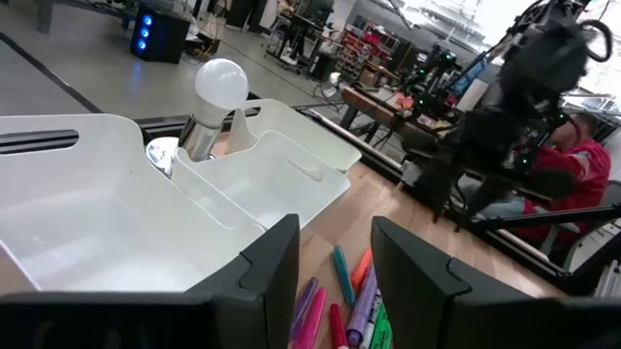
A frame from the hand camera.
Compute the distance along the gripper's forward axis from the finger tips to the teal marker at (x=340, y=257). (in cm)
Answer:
24.0 cm
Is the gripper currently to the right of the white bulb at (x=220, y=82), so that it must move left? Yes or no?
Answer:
Yes
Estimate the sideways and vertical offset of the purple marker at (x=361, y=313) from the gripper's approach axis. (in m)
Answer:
0.038 m right and 0.183 m down
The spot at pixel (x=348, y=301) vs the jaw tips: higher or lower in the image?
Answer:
Lower
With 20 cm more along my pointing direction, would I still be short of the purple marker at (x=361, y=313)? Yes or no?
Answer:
No
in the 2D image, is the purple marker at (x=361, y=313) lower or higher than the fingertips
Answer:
Lower
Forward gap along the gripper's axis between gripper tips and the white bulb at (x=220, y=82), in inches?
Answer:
9.8 in
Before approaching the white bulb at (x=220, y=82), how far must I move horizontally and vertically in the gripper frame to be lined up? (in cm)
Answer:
10.9 cm left and 3.6 cm up
